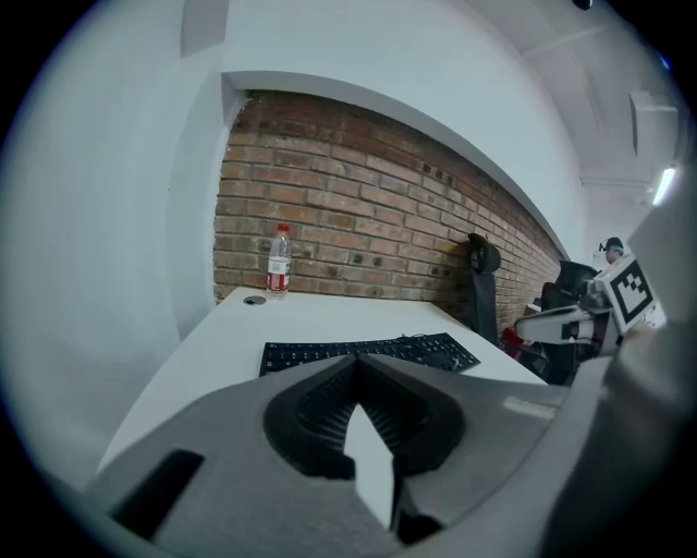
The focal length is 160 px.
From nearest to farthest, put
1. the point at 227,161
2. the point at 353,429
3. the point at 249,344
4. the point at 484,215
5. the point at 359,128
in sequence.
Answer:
the point at 353,429 → the point at 249,344 → the point at 227,161 → the point at 359,128 → the point at 484,215

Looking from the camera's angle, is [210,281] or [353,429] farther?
[210,281]

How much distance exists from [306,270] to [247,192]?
0.322m

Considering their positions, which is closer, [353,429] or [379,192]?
[353,429]

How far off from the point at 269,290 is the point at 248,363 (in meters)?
0.259

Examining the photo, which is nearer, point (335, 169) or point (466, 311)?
point (335, 169)

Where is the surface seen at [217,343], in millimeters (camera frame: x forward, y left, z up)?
(249, 257, -127)

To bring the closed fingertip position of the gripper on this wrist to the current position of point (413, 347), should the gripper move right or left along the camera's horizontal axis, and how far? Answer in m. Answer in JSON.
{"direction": "right", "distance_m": 0.123}

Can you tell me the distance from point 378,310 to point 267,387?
50.9cm

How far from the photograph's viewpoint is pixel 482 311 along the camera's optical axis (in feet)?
1.898

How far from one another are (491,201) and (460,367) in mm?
897

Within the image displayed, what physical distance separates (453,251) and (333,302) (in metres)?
0.586

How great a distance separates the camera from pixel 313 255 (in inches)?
21.39

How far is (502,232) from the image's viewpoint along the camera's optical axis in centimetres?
77.2

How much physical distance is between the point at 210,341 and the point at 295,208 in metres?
0.430

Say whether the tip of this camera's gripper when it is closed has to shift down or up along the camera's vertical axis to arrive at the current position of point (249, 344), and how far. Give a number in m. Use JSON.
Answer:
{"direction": "down", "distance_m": 0.077}

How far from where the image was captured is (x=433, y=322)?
52.1 cm

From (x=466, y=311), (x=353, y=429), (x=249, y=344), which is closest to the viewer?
(x=353, y=429)

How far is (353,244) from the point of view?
22.38 inches

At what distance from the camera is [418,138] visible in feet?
1.686

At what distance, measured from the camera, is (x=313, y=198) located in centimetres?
49.6

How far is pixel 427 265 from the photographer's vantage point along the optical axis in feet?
2.205

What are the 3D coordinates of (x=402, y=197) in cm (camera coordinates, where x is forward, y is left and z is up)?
(56.8, -18.4, 29.6)

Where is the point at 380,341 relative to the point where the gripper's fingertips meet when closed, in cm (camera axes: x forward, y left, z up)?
(21.8, -5.0, -8.1)

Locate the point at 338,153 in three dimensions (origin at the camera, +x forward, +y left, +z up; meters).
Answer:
(0.472, 0.049, 0.412)

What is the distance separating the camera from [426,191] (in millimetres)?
584

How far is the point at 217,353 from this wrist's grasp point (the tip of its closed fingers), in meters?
0.286
